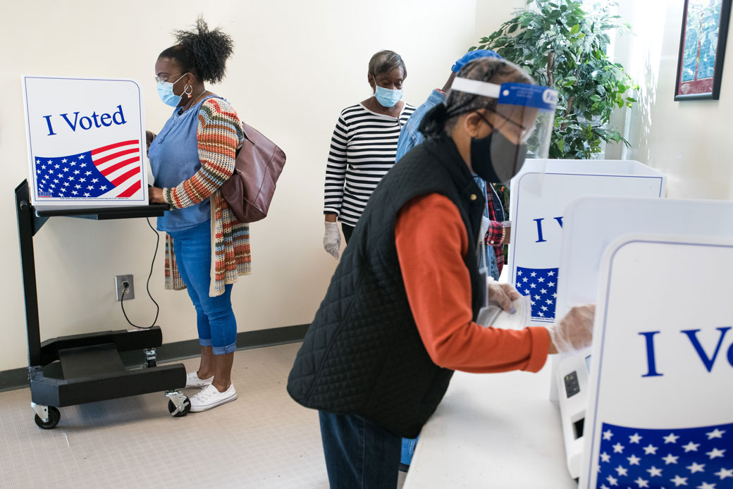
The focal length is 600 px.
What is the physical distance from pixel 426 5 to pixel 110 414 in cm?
264

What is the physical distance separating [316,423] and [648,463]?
1791mm

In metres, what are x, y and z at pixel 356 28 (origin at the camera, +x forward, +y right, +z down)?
(3.22, -0.05, -1.16)

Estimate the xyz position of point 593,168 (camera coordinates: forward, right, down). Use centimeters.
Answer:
(219, 83, -28)

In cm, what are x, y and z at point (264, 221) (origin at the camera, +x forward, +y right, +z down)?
(318, -54, -12)

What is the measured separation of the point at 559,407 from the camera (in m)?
1.18

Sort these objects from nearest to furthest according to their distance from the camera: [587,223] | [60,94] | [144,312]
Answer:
1. [587,223]
2. [60,94]
3. [144,312]

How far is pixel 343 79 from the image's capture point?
3.24m

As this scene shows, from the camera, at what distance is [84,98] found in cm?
206

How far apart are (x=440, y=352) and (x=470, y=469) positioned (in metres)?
0.24

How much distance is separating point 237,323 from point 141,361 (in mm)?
512

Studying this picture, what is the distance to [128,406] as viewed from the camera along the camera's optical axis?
8.58 feet

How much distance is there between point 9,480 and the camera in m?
2.03

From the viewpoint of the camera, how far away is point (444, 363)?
2.93 feet

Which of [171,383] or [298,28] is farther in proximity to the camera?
[298,28]

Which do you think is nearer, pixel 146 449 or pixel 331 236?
pixel 146 449

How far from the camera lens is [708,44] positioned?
6.41 ft

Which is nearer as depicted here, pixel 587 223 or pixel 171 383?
pixel 587 223

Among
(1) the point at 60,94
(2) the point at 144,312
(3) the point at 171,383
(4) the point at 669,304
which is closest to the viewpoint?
(4) the point at 669,304

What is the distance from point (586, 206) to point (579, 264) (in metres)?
0.11

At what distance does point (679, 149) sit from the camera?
88.0 inches

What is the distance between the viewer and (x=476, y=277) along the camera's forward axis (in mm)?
975

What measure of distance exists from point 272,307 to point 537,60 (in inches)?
74.5
